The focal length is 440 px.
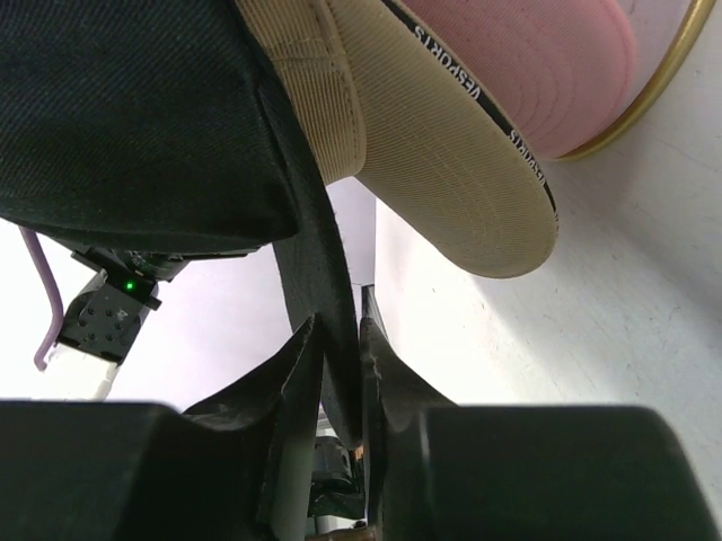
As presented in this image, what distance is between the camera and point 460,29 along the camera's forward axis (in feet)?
0.354

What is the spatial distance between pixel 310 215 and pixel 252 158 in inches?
0.75

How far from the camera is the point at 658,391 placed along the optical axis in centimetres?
14.7

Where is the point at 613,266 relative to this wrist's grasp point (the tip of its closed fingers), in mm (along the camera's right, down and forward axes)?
(100, -21, 13)

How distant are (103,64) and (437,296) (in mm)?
332

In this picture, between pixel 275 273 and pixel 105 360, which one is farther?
pixel 275 273

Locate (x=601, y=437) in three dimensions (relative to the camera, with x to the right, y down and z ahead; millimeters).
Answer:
(18, 12, 33)

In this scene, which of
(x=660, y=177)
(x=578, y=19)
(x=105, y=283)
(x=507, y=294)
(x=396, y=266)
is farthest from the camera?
(x=396, y=266)

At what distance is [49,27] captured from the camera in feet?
0.245

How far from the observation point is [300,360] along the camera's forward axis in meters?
0.103

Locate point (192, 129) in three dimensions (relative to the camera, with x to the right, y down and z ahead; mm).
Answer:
(-36, -31, 93)

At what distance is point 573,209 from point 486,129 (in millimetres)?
88

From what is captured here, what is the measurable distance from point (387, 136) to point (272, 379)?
0.237 ft

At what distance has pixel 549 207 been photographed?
14.0 centimetres

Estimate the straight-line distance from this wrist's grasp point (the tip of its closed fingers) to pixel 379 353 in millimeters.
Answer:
42

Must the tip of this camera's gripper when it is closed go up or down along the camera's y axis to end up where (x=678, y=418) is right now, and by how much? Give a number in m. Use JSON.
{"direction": "down", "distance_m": 0.029}

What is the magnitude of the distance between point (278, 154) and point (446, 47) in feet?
0.151

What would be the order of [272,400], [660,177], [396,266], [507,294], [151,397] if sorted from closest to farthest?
[272,400] < [660,177] < [507,294] < [396,266] < [151,397]

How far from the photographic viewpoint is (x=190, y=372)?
2.718 feet

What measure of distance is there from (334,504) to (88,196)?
0.492 m

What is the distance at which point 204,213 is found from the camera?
11.0cm

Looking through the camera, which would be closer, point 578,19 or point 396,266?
point 578,19

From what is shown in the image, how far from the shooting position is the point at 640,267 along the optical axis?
15.0 centimetres

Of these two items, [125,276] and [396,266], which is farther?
[396,266]

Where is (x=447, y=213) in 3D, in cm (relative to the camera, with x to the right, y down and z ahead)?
(2.9, -2.1, 14.9)

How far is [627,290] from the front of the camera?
0.156 metres

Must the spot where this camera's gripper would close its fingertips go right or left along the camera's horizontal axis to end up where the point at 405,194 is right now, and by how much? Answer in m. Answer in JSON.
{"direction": "right", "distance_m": 0.021}
